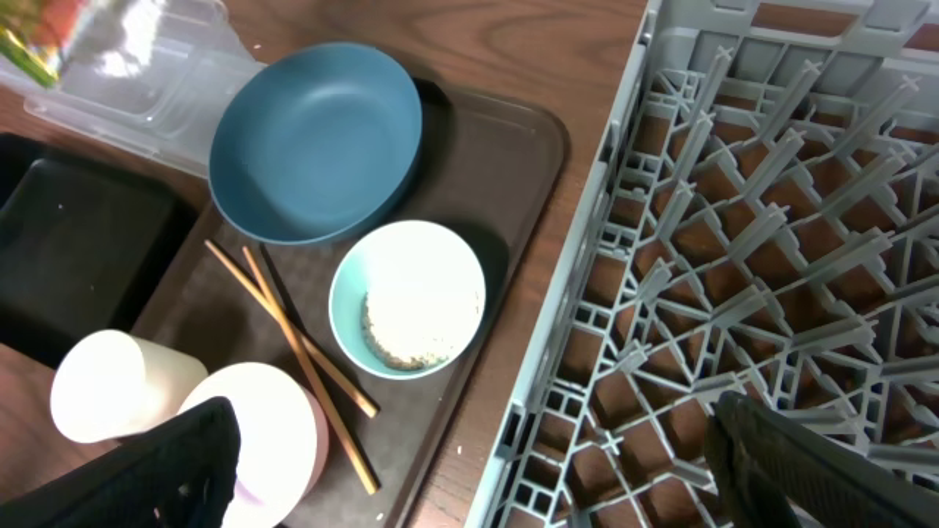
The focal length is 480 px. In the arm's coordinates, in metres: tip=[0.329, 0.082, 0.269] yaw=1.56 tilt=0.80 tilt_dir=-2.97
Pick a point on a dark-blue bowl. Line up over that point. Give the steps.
Dark-blue bowl: pixel (317, 134)
Spot straight below the gripper: (537, 439)
Error right in the picture ~ -0.204 m
Error up in the picture ~ 0.284 m
Picture right, in the arm's axes = (cos(yaw), sin(yaw)) = (cos(1.56), sin(1.56)) = (0.011, 1.000)
Picture up, in the arm's axes = (-sin(yaw), cos(yaw)) = (-1.000, 0.011)
Move = error right * picture right + error up * picture up = -0.204 * (0.011, 1.000) + 0.284 * (-1.000, 0.011) = (-0.286, -0.201) m
New position = tip + move = (0.329, 0.082) + (-0.286, -0.201) = (0.043, -0.119) m
Length of the move = sqrt((-0.286)**2 + (-0.201)**2) = 0.350 m
Lined up already (within 0.02 m)? 0.350 >= 0.02, so no
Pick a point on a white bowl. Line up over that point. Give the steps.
White bowl: pixel (413, 266)
Spot straight below the gripper: (537, 439)
Error right in the picture ~ -0.095 m
Error up in the picture ~ 0.134 m
Picture right, in the arm's axes = (cos(yaw), sin(yaw)) = (cos(1.56), sin(1.56)) = (0.011, 1.000)
Picture up, in the arm's axes = (-sin(yaw), cos(yaw)) = (-1.000, 0.011)
Move = error right * picture right + error up * picture up = -0.095 * (0.011, 1.000) + 0.134 * (-1.000, 0.011) = (-0.135, -0.094) m
New position = tip + move = (0.329, 0.082) + (-0.135, -0.094) = (0.194, -0.012) m
Length of the move = sqrt((-0.135)**2 + (-0.094)**2) = 0.165 m
Lined up already (within 0.02 m)? 0.165 >= 0.02, so no
